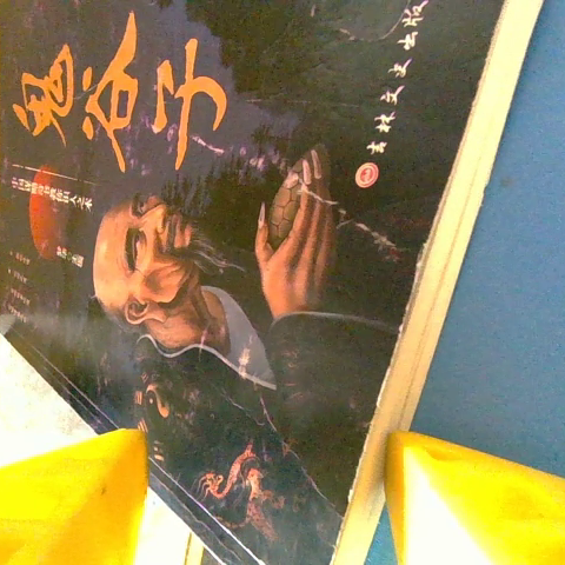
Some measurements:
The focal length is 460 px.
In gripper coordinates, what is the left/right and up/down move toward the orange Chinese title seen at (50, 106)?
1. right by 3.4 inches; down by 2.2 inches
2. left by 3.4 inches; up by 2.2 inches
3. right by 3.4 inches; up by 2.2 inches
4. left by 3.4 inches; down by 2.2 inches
2.
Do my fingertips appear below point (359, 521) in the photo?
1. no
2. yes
1.
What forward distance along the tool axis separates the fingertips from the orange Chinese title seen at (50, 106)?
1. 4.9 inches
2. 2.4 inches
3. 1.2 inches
1.
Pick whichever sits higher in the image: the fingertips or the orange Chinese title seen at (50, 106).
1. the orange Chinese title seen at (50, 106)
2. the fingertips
1.
